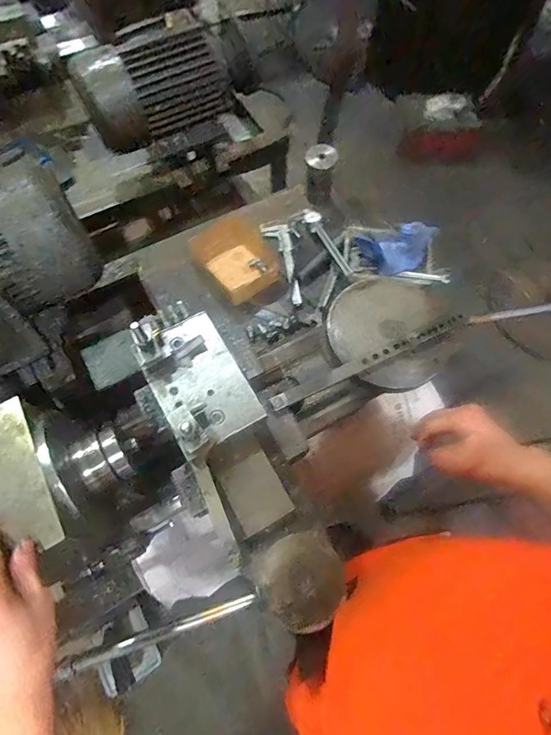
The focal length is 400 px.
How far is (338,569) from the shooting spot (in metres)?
0.467

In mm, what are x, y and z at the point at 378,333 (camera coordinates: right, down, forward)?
(157, -51, 609)

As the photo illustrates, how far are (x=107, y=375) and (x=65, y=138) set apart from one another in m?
0.595

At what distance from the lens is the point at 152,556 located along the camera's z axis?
0.593 m

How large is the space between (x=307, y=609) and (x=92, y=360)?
34.19 inches

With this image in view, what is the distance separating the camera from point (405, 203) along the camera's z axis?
2187mm

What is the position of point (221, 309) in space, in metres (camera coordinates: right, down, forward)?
(-0.108, -0.115, 0.799)

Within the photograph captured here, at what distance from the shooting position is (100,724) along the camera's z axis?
3.501ft

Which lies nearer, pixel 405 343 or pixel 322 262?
pixel 405 343

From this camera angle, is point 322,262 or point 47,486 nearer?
point 47,486

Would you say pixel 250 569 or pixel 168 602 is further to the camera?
pixel 168 602

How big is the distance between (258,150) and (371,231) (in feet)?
1.439

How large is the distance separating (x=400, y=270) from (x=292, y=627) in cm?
63.2

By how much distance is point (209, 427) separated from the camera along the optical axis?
498mm

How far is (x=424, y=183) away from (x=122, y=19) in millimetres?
1607

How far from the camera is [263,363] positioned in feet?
1.980

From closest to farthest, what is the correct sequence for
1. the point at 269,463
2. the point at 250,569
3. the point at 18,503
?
the point at 18,503, the point at 250,569, the point at 269,463

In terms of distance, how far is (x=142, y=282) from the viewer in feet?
2.740

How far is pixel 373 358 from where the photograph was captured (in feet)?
1.940

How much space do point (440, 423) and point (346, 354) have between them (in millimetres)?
189

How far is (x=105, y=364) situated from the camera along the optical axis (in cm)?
110.2

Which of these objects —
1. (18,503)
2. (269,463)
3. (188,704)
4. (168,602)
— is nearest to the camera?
(18,503)

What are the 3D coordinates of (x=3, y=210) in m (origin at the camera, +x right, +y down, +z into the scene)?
(-0.360, -0.208, 0.528)
